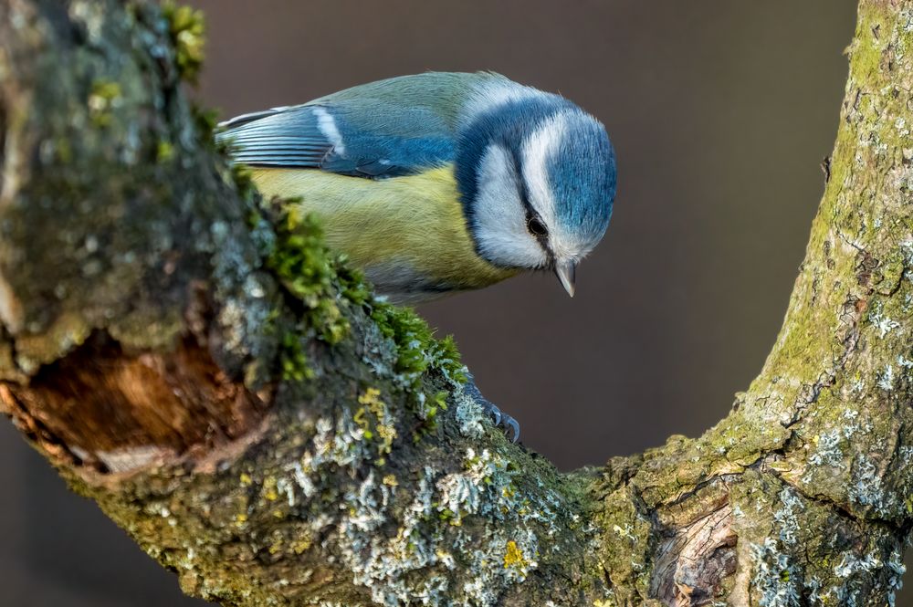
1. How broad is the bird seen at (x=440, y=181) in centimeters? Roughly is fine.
6 centimetres
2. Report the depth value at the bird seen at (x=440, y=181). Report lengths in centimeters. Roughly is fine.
22 centimetres
